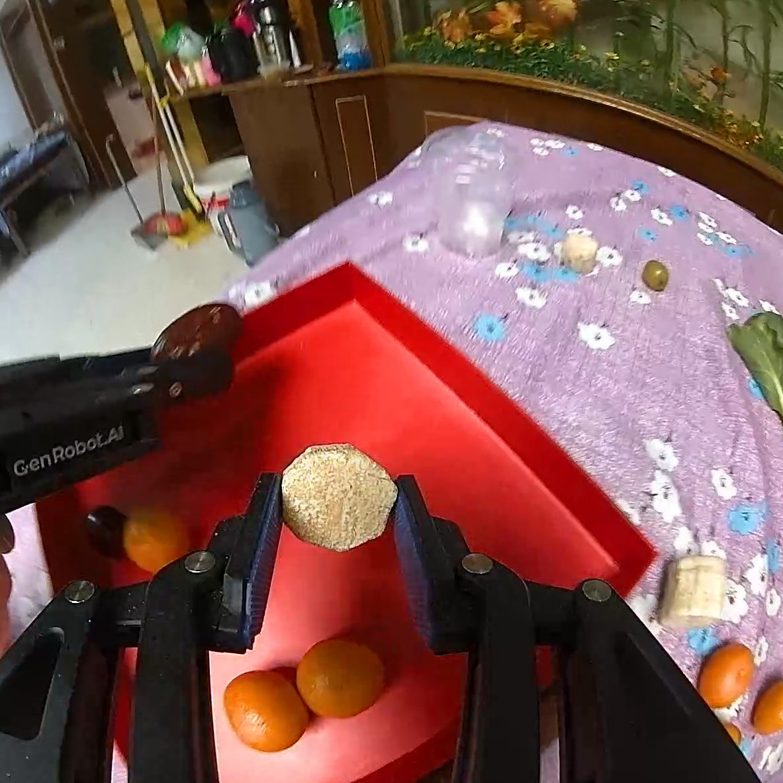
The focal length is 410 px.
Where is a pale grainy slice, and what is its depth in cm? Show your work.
Pixel: (340, 497)
Opposite edges: (283, 476), (388, 515)
Size in the image = √((388 - 283)² + (515 - 476)²) = 112 px
Actual size ≈ 3.3 cm
Distance from the camera = focal length · actual size / size in the image = 410 · 3.3 / 112 = 12.1 cm
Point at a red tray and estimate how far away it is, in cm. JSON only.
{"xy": [333, 360], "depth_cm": 24.1}
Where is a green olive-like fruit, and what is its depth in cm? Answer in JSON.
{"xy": [656, 276], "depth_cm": 23.7}
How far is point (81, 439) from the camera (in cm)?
8.4
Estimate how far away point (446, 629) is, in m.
0.061
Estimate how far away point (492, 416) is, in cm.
19.1
